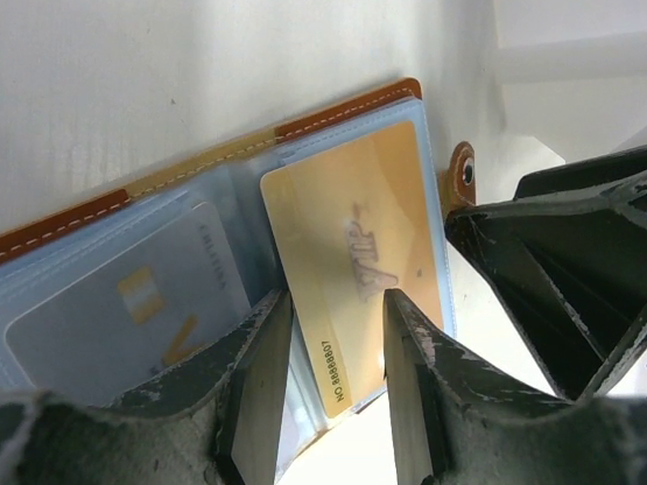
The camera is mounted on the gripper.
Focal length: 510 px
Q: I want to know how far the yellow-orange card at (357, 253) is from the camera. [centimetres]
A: 15.9 centimetres
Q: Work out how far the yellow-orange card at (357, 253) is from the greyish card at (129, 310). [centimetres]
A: 7.0 centimetres
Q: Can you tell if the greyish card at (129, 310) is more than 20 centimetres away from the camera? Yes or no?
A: No
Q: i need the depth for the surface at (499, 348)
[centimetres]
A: 24.9 centimetres
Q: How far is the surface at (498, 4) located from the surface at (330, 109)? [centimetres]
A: 9.8 centimetres
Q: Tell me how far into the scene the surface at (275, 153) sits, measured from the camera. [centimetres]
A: 14.3 centimetres
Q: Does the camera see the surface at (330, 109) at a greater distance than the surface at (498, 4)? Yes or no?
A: No
